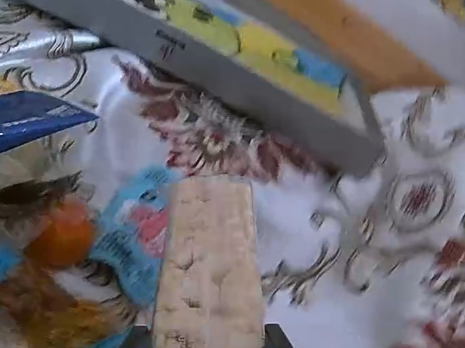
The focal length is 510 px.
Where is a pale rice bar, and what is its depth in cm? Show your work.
Pixel: (207, 292)
Edges: (154, 314), (264, 332)
Size in pixels = √((264 - 154)² + (332 - 314)²) = 111 px
True size ≈ 3.2 cm
Depth = focal length × true size / size in pixels = 510 × 3.2 / 111 = 14.7 cm
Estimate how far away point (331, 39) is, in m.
0.578
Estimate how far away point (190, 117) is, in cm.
34.5
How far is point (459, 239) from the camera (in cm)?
31.4
